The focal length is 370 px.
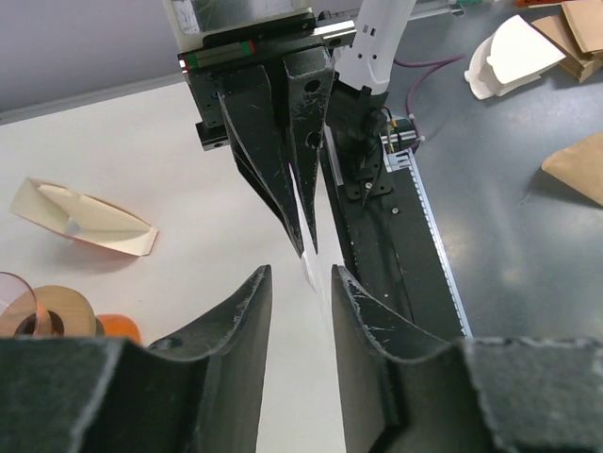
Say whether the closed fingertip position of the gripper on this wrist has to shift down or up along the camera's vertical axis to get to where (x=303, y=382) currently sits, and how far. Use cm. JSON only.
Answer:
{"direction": "down", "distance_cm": 18.6}

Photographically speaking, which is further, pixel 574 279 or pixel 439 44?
pixel 439 44

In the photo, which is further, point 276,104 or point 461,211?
point 461,211

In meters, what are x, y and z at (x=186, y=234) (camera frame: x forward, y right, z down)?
(0.587, -0.190, 0.008)

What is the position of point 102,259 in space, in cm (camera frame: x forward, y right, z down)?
(58.7, -32.5, 4.8)

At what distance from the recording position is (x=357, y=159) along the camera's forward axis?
58.0cm

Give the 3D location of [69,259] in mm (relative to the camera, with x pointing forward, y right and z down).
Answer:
(593, -383, 48)

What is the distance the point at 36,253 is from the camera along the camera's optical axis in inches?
23.77

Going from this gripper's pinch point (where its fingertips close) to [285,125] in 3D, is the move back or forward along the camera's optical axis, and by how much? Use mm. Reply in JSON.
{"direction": "forward", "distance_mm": 34}

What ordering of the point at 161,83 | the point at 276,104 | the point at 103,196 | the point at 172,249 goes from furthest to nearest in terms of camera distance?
the point at 161,83 > the point at 103,196 > the point at 172,249 > the point at 276,104

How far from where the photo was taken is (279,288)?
53.9 cm

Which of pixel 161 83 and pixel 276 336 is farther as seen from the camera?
pixel 161 83

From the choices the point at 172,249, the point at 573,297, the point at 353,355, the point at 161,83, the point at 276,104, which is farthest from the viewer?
the point at 161,83

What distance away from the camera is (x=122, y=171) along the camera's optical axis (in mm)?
647

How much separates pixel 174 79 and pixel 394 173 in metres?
0.472

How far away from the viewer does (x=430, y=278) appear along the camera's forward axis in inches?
20.27

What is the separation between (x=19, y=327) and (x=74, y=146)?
390mm

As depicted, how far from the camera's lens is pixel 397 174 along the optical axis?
58.0cm

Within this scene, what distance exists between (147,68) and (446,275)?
0.700 meters

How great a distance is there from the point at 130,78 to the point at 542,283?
841 millimetres

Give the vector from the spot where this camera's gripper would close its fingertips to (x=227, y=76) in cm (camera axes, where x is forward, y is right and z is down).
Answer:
(0.6, -3.1, -8.2)

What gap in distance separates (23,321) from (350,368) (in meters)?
0.465

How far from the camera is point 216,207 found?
59.9 centimetres

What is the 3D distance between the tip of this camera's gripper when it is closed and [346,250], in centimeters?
40.7

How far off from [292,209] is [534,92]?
1.965 ft

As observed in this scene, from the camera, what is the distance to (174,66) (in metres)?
0.763

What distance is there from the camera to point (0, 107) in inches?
30.41
